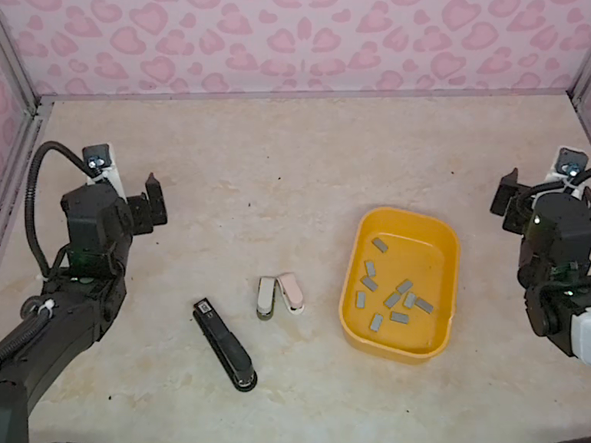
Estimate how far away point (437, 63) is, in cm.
121.8
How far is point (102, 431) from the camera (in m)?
0.813
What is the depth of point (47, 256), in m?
0.679
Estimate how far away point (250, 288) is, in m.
0.954
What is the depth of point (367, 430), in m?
0.814
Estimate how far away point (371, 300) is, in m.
0.937
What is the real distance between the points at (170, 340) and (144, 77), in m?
0.575
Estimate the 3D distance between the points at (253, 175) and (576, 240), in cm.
60.5
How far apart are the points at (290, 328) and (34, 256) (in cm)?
42.5
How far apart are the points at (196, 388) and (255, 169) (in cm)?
41.4
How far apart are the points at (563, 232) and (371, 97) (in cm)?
65.4
